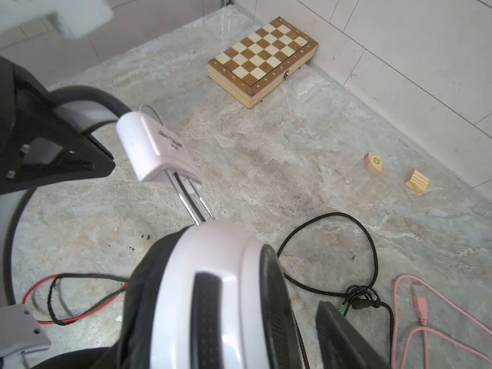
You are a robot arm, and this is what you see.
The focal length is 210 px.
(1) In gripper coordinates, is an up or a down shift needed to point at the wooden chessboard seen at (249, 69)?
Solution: up
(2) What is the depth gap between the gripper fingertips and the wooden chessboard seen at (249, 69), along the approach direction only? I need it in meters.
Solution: 0.436
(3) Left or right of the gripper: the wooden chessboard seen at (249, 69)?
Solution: right
